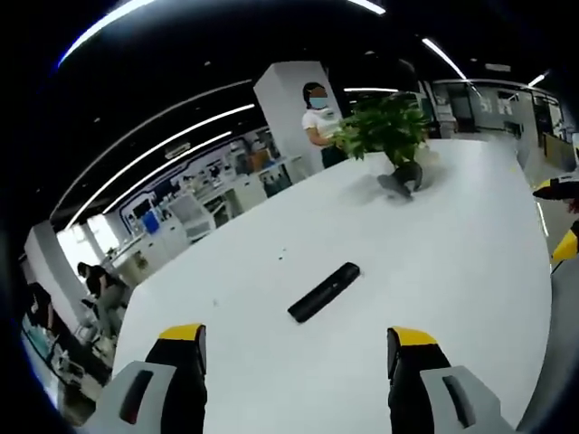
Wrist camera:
- What's the distance to the surface at column 369, row 92 from the camera position in m?
- 3.28 meters
- Nearer to camera: the surface at column 222, row 289, or the surface at column 190, row 164?
- the surface at column 222, row 289
- How far is the surface at column 369, row 92 from the surface at column 296, row 363 in m?
- 4.83 meters
- which is deeper the surface at column 422, row 230 or the surface at column 282, row 155
- the surface at column 282, row 155
- The surface at column 273, row 119 from the surface at column 422, row 230, distance in m?
- 3.44 meters
- Depth-wise, how much farther is the surface at column 273, row 119 than the surface at column 296, row 363 in m?
- 2.80 meters
- How far does the surface at column 190, row 164 sit from the surface at column 282, row 155 in m?
- 2.87 meters
